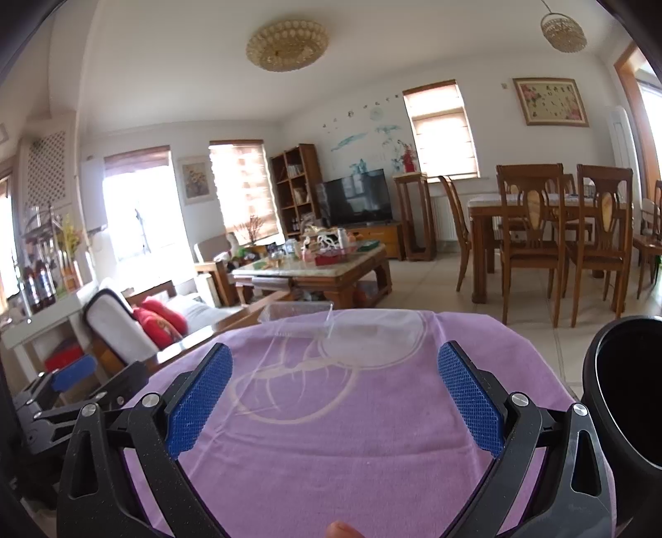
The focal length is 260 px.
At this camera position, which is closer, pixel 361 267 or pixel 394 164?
pixel 361 267

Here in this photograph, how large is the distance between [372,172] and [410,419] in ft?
12.15

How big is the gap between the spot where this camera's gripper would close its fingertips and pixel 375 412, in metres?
0.14

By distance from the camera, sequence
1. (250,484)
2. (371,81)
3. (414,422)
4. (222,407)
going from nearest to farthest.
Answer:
(250,484)
(414,422)
(222,407)
(371,81)

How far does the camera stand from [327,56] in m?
2.41

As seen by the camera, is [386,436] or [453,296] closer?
[386,436]

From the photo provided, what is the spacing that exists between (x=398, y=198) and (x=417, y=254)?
2.769 feet

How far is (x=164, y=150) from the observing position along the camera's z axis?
9.544ft

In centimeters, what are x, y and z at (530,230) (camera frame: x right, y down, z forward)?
(121.9, -28.6, 120.6)

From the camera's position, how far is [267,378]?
30.7 cm

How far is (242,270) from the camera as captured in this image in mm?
2593

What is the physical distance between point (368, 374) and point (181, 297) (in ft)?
8.68

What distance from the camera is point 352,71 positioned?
2.85 metres

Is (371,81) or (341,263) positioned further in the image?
(371,81)

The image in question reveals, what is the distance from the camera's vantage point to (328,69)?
275.9cm

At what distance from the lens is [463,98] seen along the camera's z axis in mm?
2527

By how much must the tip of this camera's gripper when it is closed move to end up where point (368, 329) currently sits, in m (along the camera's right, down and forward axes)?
(0.052, 0.040, 0.238)

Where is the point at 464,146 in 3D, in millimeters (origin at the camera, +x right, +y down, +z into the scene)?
(1834, -1796, 2860)

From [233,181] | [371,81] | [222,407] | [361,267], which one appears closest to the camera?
[222,407]

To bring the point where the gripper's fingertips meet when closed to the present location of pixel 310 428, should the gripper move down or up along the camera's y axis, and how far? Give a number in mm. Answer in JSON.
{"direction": "down", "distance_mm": 108}

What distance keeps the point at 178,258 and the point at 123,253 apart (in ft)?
2.75

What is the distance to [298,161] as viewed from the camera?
166.13 inches

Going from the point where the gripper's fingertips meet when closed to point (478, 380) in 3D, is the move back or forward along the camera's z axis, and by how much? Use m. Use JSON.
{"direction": "back", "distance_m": 0.057}

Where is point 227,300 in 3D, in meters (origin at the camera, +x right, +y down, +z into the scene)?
(-1.237, 0.282, 2.887)

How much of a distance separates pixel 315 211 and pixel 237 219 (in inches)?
51.58

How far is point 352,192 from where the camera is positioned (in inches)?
148.85

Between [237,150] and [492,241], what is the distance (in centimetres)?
414.5
